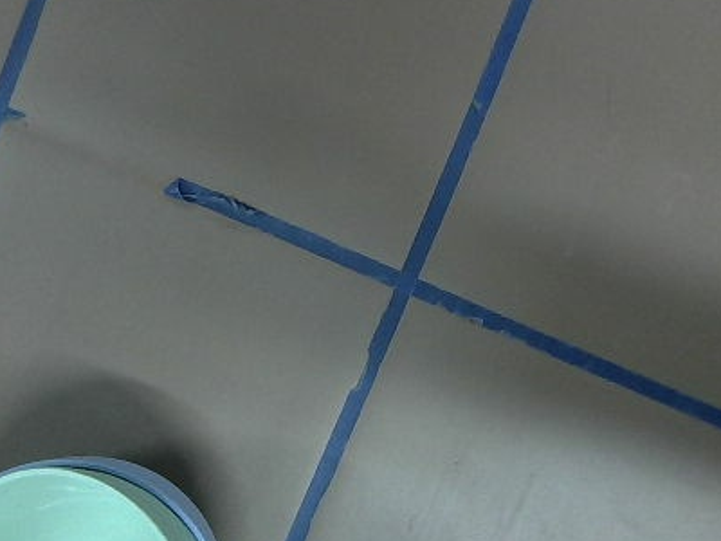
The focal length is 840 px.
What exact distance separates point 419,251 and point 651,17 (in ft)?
0.568

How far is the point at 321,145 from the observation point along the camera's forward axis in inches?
17.74

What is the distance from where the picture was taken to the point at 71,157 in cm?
45.5

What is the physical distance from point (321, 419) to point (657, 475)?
0.608ft

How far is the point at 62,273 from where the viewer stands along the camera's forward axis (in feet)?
1.499

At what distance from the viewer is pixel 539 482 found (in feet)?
1.491

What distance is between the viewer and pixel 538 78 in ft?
1.463

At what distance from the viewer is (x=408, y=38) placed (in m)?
0.447

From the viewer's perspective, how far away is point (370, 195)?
0.451 meters

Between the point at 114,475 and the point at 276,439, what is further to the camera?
the point at 276,439

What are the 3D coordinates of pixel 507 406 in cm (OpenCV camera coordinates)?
(8.0, 7.4, 45.3)

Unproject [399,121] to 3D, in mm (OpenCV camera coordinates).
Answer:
(21, -79, 449)

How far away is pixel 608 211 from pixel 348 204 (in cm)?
13.9

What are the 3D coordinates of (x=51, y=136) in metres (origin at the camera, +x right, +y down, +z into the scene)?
(-0.167, -0.073, 0.454)

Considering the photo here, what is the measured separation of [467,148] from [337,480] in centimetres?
19.4

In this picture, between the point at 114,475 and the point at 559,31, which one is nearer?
the point at 114,475

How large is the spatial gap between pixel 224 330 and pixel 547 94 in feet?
0.704

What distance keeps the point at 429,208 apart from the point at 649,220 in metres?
0.117

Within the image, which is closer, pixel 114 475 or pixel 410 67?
pixel 114 475

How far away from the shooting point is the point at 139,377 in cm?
45.8

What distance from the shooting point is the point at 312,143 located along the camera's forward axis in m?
0.451
